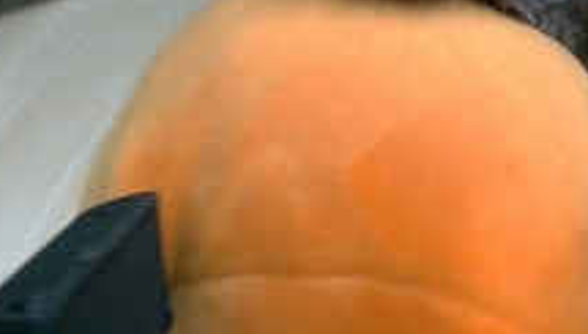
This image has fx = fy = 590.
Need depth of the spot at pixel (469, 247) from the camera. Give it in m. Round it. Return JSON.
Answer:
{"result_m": 0.08}
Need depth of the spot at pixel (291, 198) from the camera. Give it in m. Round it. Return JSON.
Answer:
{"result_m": 0.08}
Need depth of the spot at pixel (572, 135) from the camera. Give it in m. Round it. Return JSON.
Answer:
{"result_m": 0.09}
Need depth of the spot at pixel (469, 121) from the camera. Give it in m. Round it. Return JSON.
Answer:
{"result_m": 0.08}
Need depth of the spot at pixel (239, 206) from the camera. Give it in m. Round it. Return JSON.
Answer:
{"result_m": 0.08}
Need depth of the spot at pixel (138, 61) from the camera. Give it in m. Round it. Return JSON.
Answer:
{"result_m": 0.26}
